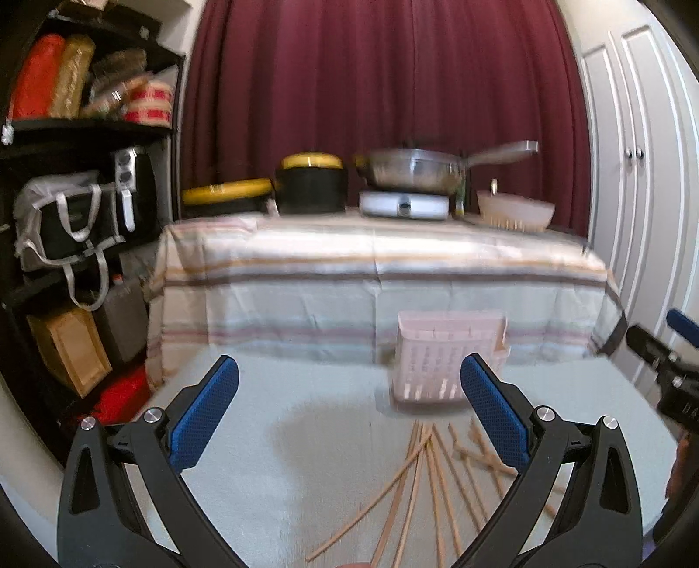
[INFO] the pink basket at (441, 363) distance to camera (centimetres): 35
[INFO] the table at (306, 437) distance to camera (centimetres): 34
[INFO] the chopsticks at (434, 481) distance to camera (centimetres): 26
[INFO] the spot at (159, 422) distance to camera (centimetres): 6
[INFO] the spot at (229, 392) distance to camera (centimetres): 10
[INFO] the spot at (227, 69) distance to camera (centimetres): 78
